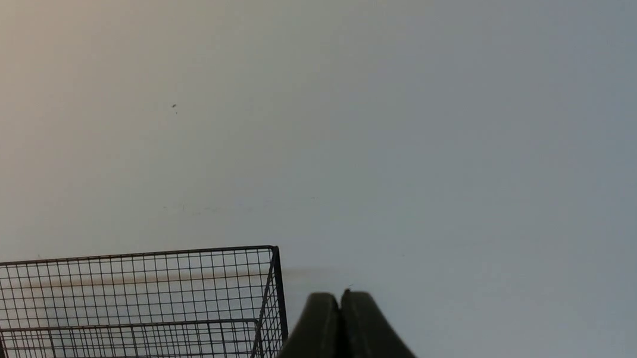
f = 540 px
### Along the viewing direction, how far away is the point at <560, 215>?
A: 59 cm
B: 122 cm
A

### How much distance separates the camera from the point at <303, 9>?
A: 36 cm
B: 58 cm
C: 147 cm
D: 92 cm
B

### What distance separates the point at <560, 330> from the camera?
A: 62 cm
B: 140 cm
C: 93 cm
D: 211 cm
A

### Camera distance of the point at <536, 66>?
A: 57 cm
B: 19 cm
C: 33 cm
A

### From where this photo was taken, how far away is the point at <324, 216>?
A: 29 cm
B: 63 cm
B

